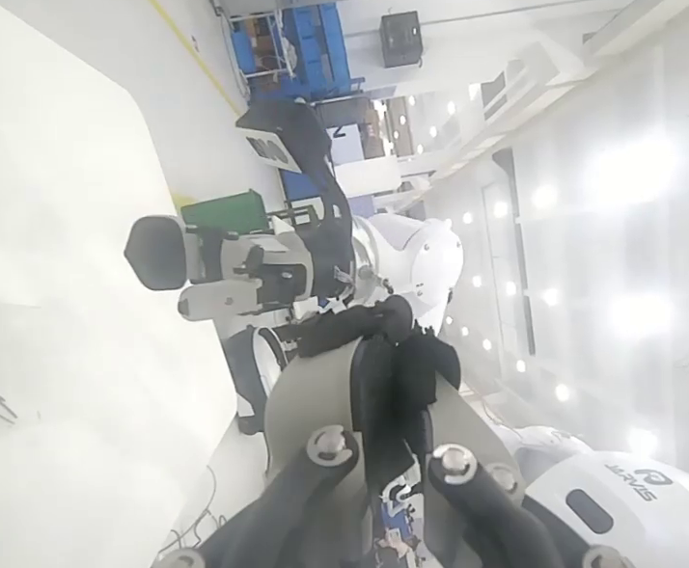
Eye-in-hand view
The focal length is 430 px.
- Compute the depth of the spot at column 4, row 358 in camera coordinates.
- ~35.7 centimeters
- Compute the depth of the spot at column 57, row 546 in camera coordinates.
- ~34.4 centimeters
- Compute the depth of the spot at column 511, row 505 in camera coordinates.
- ~7.5 centimeters
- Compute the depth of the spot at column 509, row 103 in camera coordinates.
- ~508.1 centimeters
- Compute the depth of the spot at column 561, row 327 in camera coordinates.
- ~506.5 centimeters
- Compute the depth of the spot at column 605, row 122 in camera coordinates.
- ~395.4 centimeters
